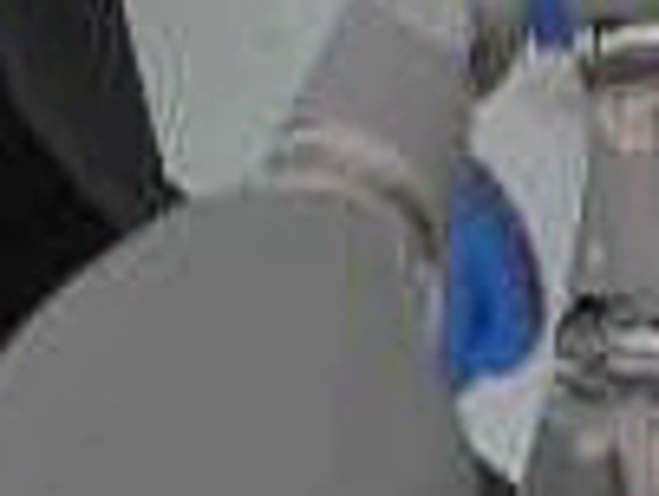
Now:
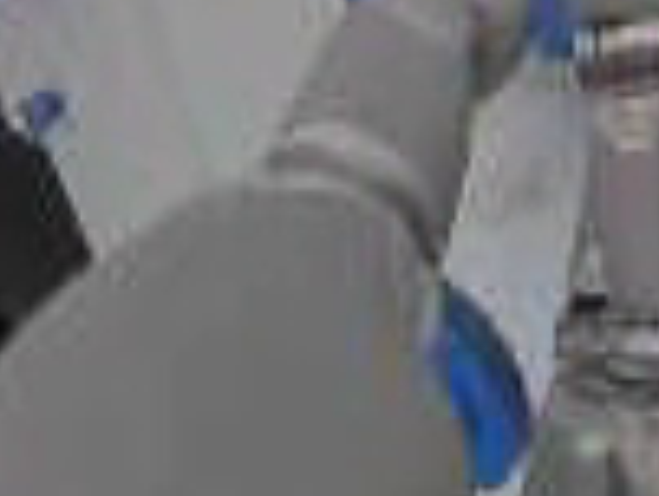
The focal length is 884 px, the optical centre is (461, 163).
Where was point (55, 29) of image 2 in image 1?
out of view
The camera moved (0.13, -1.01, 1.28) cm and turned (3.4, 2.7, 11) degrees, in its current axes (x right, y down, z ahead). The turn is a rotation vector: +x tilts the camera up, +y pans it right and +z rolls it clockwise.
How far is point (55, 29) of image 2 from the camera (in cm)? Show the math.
In image 1: out of view, so can't triangulate
Estimated depth ≈ 29.3 cm
